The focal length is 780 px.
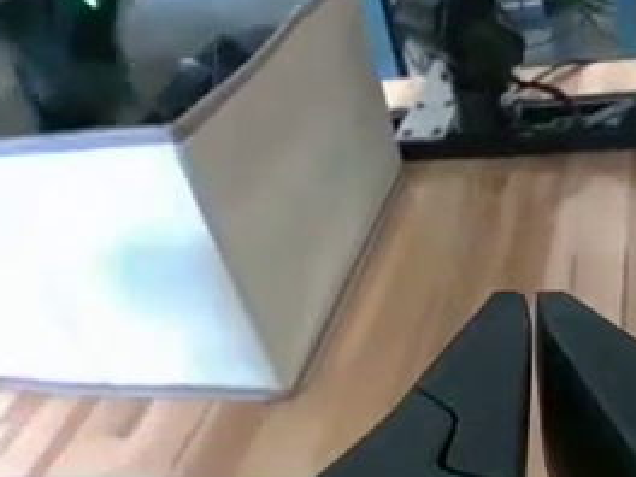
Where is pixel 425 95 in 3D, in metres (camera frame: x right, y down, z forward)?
(0.111, -0.147, 0.793)

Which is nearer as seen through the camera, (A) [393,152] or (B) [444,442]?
(B) [444,442]

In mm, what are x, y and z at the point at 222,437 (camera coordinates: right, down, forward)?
(-59, 129, 537)

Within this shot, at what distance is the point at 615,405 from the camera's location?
6.7 cm

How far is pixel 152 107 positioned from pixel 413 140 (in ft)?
0.877

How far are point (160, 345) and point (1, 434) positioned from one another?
142 mm

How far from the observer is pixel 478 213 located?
656 millimetres

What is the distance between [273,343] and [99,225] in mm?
131

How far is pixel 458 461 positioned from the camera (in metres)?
0.061

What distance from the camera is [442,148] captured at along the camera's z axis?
74.3cm

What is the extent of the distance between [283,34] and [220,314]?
192 mm

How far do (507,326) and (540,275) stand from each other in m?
0.499

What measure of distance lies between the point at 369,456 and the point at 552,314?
0.039 metres

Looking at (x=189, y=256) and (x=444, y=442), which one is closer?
(x=444, y=442)

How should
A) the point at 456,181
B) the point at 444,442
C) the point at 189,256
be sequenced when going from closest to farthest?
the point at 444,442 → the point at 189,256 → the point at 456,181

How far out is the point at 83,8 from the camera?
0.514 m

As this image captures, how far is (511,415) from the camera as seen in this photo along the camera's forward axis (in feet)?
0.221

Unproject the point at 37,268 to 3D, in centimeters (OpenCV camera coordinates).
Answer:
(-17.5, 1.8, 54.3)

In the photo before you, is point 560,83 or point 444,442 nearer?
point 444,442

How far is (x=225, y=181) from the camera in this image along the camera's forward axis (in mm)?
487

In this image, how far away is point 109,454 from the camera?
0.559 meters

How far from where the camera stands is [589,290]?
1.764 feet

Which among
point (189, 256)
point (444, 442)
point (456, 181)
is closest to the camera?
point (444, 442)
